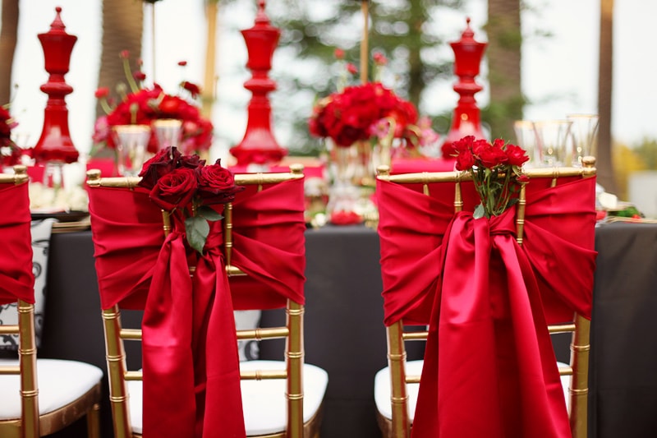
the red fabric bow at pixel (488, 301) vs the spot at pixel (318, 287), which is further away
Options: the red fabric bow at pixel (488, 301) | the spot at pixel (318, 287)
the spot at pixel (318, 287)
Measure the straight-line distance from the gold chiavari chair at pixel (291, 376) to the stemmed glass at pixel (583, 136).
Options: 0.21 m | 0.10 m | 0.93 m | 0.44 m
0.93 m
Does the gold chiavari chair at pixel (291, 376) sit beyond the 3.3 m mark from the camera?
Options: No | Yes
No
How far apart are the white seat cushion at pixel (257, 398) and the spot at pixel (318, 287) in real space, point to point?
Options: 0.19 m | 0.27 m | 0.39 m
0.39 m
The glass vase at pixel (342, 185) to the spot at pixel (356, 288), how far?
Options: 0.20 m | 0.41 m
0.41 m
